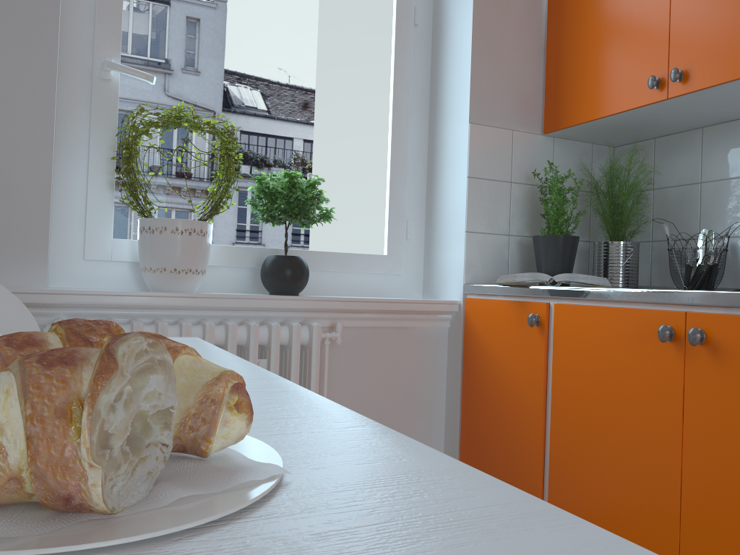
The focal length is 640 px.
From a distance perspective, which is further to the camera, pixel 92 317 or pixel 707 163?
pixel 707 163

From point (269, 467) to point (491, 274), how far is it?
204 cm

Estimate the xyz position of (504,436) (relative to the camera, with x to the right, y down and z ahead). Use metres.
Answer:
(0.47, 0.50, 1.94)

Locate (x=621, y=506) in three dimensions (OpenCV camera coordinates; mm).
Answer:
(650, 569, 1539)

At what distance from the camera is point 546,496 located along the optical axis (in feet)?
5.87

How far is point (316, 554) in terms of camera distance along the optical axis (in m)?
0.19

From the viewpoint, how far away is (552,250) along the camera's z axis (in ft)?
6.84

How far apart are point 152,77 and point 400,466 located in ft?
6.25

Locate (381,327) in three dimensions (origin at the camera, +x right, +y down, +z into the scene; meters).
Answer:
(0.10, 0.19, 2.14)

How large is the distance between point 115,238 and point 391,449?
1.82 metres

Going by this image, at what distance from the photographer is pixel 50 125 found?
173 centimetres

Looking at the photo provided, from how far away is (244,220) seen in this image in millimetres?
2123

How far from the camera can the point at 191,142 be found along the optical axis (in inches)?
80.8

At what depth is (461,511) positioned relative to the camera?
0.23m

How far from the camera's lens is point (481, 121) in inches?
87.1

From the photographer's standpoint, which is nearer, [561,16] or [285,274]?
[285,274]

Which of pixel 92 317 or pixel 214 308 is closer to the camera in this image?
pixel 92 317

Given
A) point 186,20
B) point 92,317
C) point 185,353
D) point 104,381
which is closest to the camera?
point 104,381

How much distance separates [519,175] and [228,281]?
1080 mm

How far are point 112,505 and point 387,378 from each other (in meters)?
1.99

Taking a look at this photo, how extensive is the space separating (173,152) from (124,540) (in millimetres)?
1961

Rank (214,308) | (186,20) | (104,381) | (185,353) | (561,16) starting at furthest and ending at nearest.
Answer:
(561,16), (186,20), (214,308), (185,353), (104,381)

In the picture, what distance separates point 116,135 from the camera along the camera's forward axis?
1832mm
